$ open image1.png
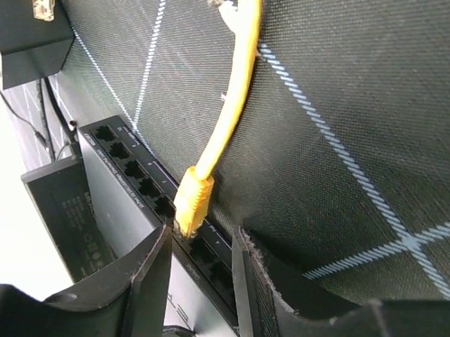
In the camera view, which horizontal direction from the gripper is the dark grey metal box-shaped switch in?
left
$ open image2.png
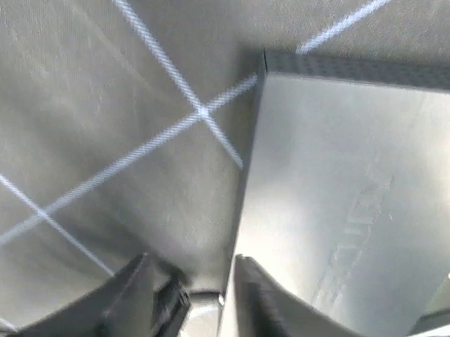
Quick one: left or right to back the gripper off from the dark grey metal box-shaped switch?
left
